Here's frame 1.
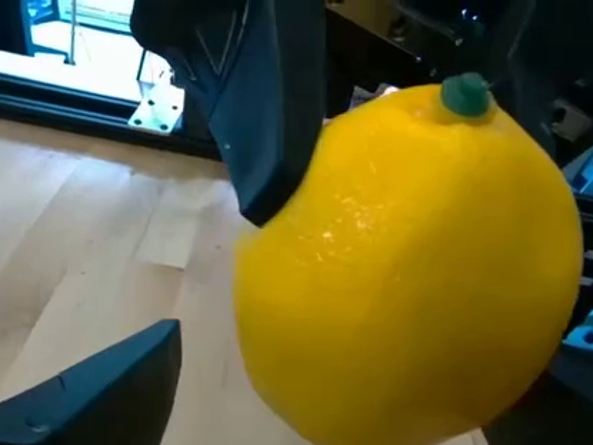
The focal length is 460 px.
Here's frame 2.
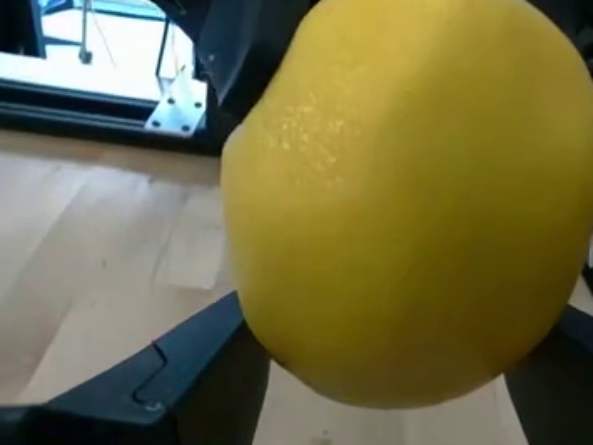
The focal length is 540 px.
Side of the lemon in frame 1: right.
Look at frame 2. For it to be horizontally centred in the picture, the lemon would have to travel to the left.
